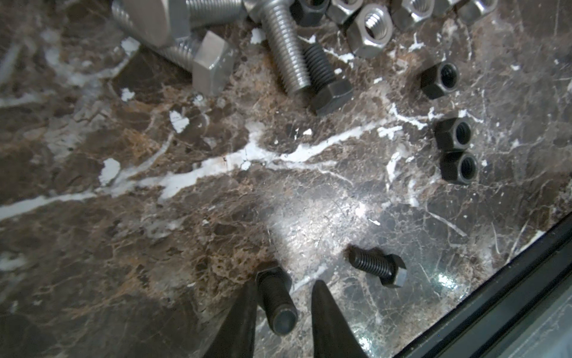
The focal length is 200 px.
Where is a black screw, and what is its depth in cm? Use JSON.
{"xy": [386, 266], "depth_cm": 12.5}
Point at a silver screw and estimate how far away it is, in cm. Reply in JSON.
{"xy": [267, 11], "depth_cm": 9.8}
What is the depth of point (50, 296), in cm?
9.2
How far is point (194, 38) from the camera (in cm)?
8.8
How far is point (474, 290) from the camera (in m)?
0.167
